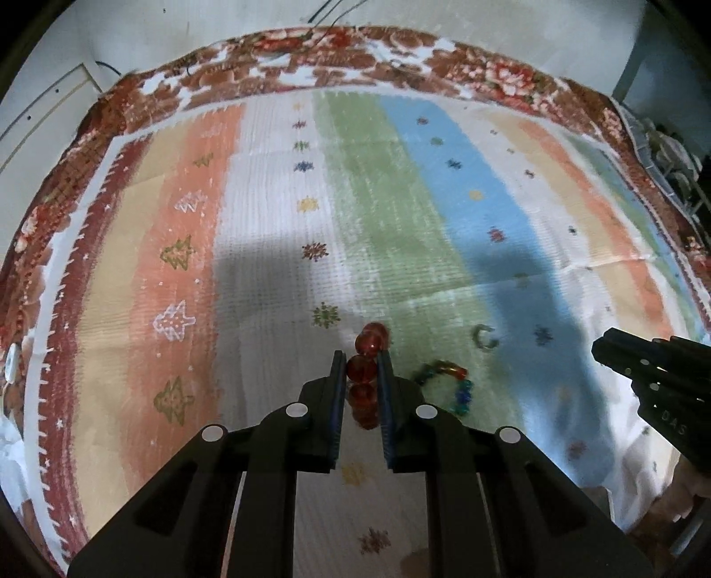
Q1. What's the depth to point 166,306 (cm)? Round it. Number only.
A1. 20

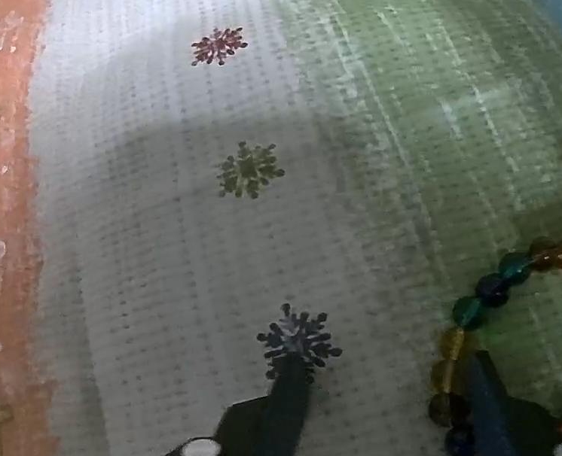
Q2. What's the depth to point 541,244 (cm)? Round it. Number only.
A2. 12

